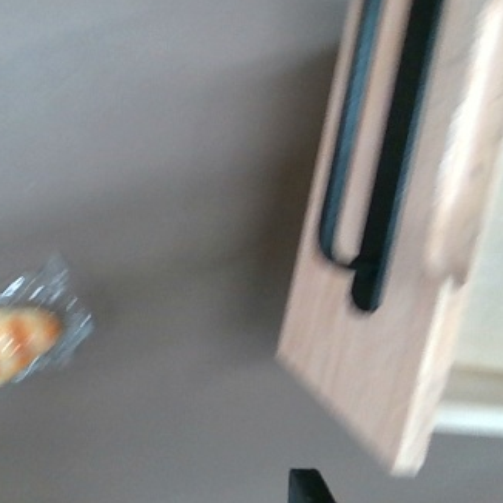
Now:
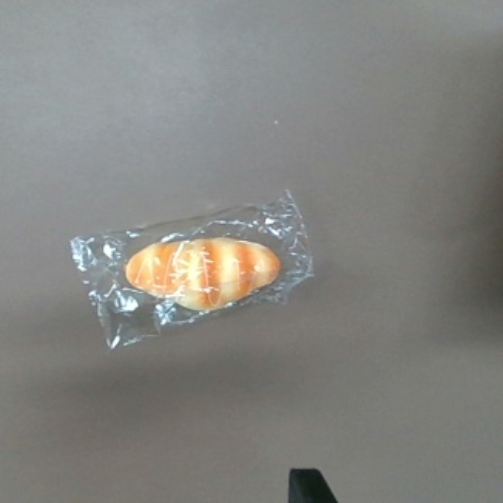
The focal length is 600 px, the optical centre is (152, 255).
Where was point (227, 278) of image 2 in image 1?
[4, 354]
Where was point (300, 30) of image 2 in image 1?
[35, 90]
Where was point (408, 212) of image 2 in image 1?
[177, 253]
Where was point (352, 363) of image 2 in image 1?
[149, 402]
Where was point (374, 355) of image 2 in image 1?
[168, 391]
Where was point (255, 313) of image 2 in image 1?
[44, 376]
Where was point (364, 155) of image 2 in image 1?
[125, 205]
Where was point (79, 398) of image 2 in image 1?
out of view
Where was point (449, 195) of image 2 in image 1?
[214, 230]
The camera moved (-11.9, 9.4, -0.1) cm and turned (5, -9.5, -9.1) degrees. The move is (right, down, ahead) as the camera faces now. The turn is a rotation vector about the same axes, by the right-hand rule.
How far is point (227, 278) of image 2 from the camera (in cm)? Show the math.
Same point in image 1: (4, 354)
Lens distortion: small
With the camera's turn undone = (4, 354) rotated by (-5, 9.5, 9.1) degrees = (87, 388)
Disparity in x = 87 - 227 = -140 px
Pixels from centre = 87 - 152 = -65 px
Depth = (focal length · move right - pixels from centre · move ahead) / disparity = (600 · (-11.9) - (-65) · (-0.1)) / (-140) = (-7140 - 6.5) / (-140) = -7146.5 / (-140) = 51.0 cm
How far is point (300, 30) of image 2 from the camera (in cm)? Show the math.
Same point in image 1: (35, 90)
Lens distortion: small
With the camera's turn undone = (35, 90) rotated by (-5, 9.5, 9.1) degrees = (159, 139)
Disparity in x = 159 - 300 = -141 px
Pixels from centre = 159 - 152 = 7 px
Depth = (focal length · move right - pixels from centre · move ahead) / disparity = (600 · (-11.9) - 7 · (-0.1)) / (-141) = (-7140 - (-0.7)) / (-141) = -7139.3 / (-141) = 50.6 cm
